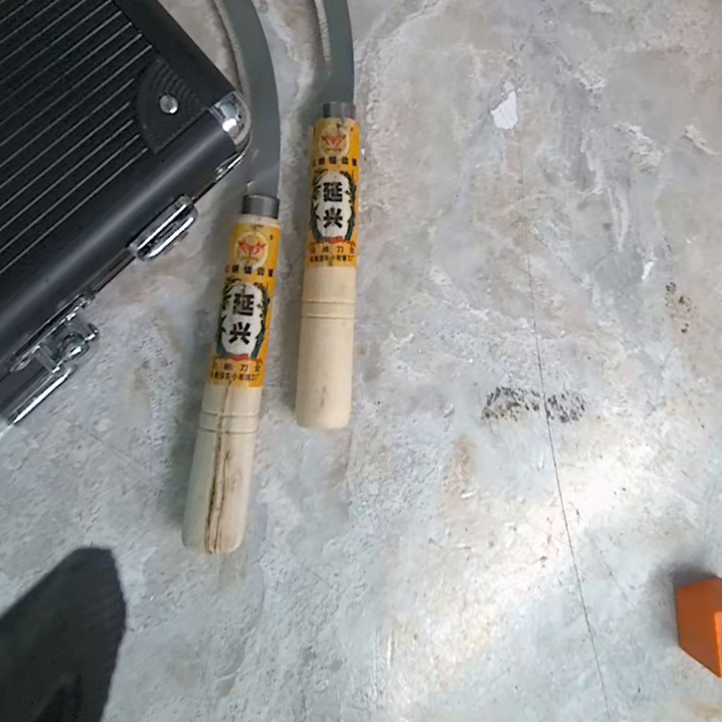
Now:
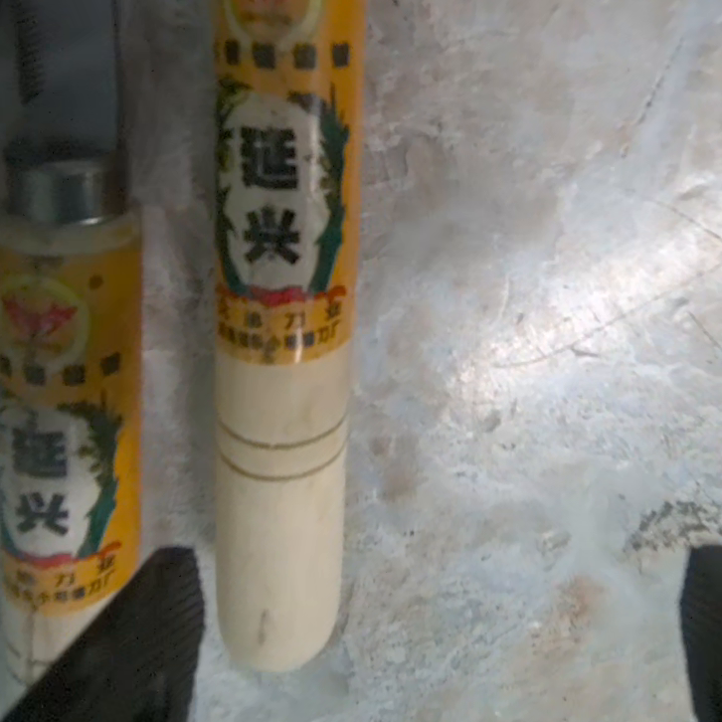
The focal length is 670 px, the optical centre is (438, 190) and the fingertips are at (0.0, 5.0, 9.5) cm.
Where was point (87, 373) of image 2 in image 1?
[264, 272]
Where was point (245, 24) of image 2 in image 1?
[326, 151]
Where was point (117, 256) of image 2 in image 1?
[278, 231]
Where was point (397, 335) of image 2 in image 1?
[369, 292]
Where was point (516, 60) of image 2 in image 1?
[407, 179]
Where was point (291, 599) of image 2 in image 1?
[335, 380]
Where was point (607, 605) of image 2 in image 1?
[478, 456]
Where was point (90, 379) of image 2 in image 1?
[264, 275]
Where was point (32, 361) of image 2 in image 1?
[247, 264]
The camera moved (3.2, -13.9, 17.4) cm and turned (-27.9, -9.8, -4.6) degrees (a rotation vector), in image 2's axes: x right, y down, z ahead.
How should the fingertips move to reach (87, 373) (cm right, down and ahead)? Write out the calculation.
In image 1: (264, 272)
Lens distortion: small
With the camera's turn undone = (264, 272) rotated by (27.9, 9.8, 4.6) degrees = (384, -75)
Parallax in y = -75 - 373 = -448 px
Pixels from centre = -75 - 190 = -265 px
Depth = (focal length * move down - pixels from centre * move ahead) / parallax = (670 * (-13.9) - (-265) * 17.4) / (-448) = (-9313 - (-4611)) / (-448) = -4702 / (-448) = 10.5 cm
Right of the camera ≈ -5.5 cm
Down from the camera ≈ 2.7 cm
From the fingertips = (right, down, depth) - fingertips = (-5.5, 2.7, 10.5) - (0.0, 5.0, 9.5) = (-5.5, -2.3, 1.0) cm
Would closing now pinch that exact spot? no
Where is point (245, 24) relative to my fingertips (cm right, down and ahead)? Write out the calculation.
In image 1: (326, 151)
Lens distortion: small
With the camera's turn undone = (326, 151) rotated by (27.9, 9.8, 4.6) degrees = (454, -219)
Parallax in y = -219 - 24 = -243 px
Pixels from centre = -219 - 190 = -409 px
Depth = (focal length * move down - pixels from centre * move ahead) / parallax = (670 * (-13.9) - (-409) * 17.4) / (-243) = (-9313 - (-7116.6)) / (-243) = -2196.4 / (-243) = 9.0 cm
Right of the camera = (x - centre x) * depth / focal length = (245 - 438) * 9.0 / 670 = -2.6 cm
Down from the camera = (y - centre y) * depth / focal length = (24 - 190) * 9.0 / 670 = -2.2 cm
From the fingertips = (right, down, depth) - fingertips = (-2.6, -2.2, 9.0) - (0.0, 5.0, 9.5) = (-2.6, -7.2, -0.5) cm
Would closing now pinch that exact spot? no
